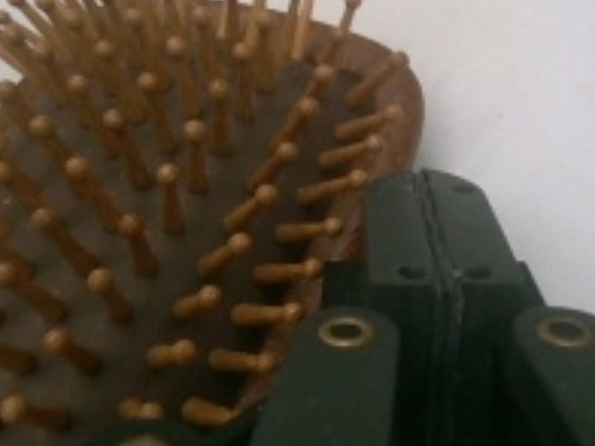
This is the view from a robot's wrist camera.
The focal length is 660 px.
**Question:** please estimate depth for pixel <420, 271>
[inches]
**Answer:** Roughly 3.0 inches

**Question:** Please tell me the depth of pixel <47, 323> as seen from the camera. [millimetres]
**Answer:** Roughly 96 millimetres

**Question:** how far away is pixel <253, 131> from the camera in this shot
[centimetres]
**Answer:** Roughly 11.2 centimetres

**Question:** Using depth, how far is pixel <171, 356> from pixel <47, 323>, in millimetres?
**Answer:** Roughly 22 millimetres

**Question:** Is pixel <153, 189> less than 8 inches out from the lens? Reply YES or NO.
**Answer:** YES

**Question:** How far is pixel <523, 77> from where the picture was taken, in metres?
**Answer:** Roughly 0.138 metres

